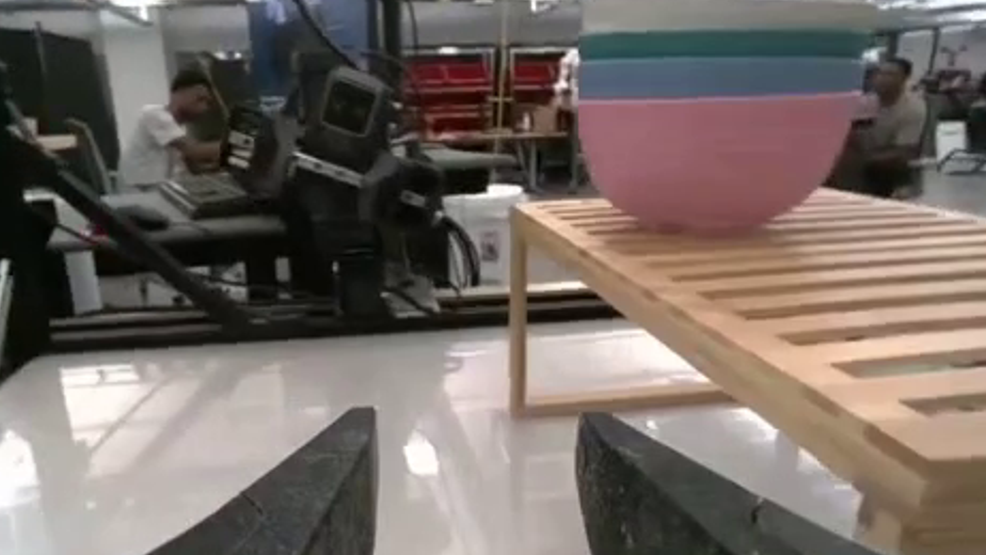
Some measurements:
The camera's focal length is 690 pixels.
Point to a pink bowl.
[707, 156]

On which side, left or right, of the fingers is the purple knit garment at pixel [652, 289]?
I can't spot any purple knit garment.

